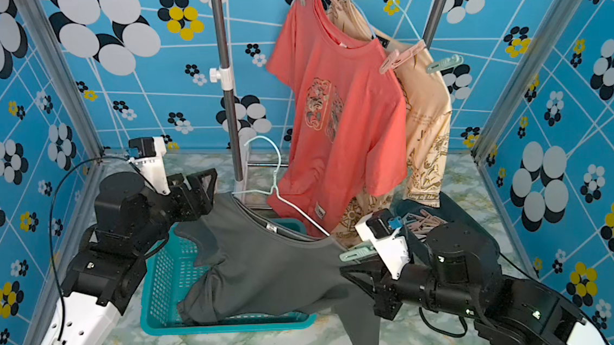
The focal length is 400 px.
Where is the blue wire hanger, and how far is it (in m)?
(369, 23), 0.772 m
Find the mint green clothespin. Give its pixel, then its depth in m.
(438, 66), 0.622 m
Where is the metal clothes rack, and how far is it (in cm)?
(223, 76), 82.6 cm
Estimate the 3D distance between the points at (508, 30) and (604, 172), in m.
0.393
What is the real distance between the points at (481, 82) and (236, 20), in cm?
67.2
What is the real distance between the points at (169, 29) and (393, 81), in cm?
58.8
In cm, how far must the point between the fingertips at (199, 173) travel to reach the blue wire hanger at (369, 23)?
43.6
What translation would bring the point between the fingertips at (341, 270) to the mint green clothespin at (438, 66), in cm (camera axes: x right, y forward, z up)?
14.7, -2.2, 32.2
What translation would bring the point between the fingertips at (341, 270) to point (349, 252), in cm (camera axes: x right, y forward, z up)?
0.7, -3.0, 3.5
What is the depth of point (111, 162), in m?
1.217
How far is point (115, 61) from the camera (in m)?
1.033
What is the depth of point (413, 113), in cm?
70.8
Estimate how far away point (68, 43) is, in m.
0.989
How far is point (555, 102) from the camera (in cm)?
95.4
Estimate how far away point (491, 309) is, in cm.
48.4
